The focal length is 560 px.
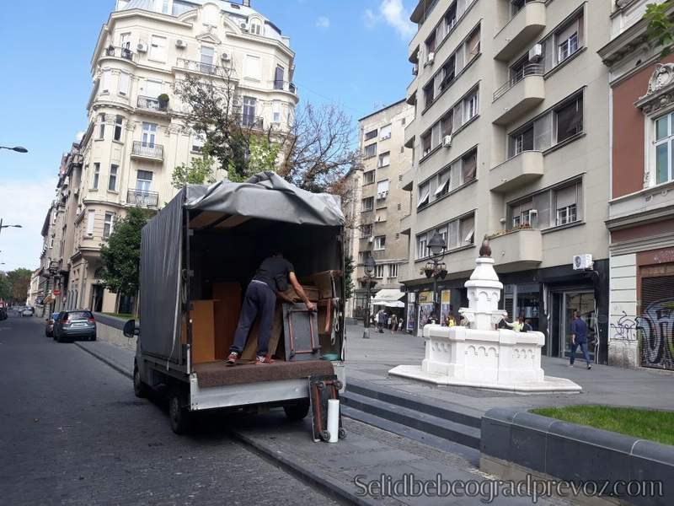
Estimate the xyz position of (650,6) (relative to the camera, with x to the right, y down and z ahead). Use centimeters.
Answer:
(316, -248, 561)

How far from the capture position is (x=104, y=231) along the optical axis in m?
43.8

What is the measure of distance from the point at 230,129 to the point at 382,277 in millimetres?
29718

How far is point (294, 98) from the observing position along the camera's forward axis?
47.0 metres

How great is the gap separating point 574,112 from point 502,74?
6.18 m

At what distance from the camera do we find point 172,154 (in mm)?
44531

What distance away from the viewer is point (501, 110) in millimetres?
24234

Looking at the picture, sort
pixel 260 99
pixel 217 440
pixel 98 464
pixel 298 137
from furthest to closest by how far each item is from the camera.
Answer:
pixel 260 99 → pixel 298 137 → pixel 217 440 → pixel 98 464

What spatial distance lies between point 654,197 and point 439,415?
11530mm

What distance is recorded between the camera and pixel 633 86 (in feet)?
55.7

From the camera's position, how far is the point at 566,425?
15.1 feet

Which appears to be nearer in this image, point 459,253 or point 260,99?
point 459,253

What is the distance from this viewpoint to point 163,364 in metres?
7.48

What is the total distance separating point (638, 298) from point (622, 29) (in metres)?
8.55

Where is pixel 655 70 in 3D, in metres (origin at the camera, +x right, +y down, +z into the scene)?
(9.14, -5.23, 15.95)

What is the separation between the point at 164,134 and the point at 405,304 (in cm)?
2386

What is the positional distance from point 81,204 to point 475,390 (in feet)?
157

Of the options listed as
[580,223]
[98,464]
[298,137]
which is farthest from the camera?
[298,137]

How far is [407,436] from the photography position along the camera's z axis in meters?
7.21

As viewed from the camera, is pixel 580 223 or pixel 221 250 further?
pixel 580 223

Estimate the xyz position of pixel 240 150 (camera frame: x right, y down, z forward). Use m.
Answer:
(-4.77, -5.06, 27.53)

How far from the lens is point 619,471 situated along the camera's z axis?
4.03 metres
